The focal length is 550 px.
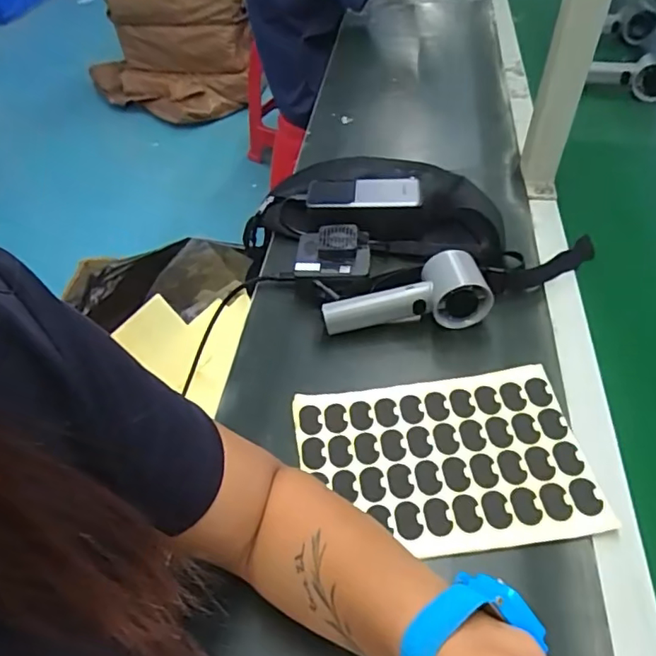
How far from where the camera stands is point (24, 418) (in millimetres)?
202

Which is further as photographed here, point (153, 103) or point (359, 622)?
point (153, 103)

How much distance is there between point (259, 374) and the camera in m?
0.51

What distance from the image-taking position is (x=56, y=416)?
0.691 ft

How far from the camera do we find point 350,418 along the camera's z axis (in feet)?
1.58

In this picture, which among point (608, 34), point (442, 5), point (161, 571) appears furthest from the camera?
point (442, 5)

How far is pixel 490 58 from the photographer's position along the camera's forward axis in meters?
0.95

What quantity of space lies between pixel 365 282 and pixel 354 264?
0.03 m

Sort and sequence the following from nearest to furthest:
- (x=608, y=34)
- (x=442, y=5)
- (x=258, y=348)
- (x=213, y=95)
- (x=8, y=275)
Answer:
(x=8, y=275), (x=258, y=348), (x=608, y=34), (x=442, y=5), (x=213, y=95)

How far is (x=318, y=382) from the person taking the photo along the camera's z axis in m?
0.51

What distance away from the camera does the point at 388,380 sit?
0.50 meters

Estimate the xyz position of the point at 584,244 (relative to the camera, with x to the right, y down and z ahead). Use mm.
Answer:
(276, -90, 595)

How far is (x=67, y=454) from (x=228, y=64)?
244.3 cm

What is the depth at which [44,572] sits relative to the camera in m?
0.20

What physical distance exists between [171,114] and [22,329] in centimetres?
244.7

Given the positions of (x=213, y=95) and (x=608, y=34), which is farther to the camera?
(x=213, y=95)

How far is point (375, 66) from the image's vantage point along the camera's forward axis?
1.06m

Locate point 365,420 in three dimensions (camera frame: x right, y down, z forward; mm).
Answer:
(33, 80, 478)

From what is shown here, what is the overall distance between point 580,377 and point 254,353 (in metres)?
0.30

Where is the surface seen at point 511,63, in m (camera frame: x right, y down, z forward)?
(0.325, -0.469, 0.978)

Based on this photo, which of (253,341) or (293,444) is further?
(253,341)

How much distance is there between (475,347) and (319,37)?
3.047ft

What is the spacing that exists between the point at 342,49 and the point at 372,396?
890mm
